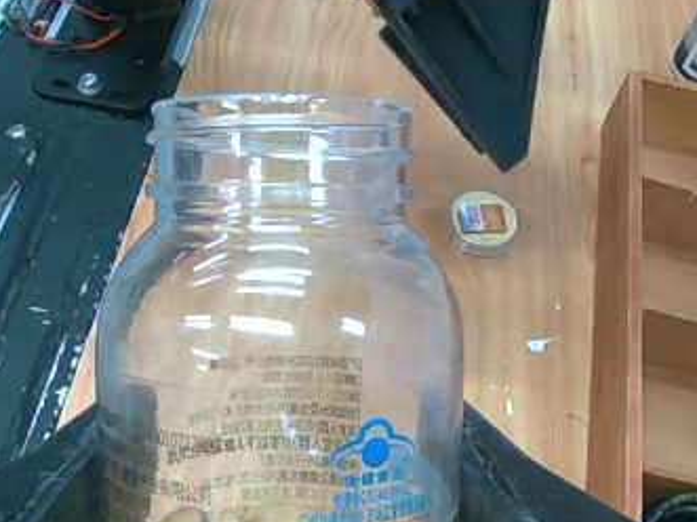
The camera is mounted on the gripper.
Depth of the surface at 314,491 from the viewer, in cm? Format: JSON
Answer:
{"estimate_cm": 9.2}
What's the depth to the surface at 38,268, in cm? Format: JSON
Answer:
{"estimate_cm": 41.6}
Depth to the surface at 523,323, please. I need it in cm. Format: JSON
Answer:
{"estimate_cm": 43.5}
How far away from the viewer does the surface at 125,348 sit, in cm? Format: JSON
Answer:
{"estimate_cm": 9.9}
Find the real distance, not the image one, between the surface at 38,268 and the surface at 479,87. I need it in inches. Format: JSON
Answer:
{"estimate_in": 9.5}
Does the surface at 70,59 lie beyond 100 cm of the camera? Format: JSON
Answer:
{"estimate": false}
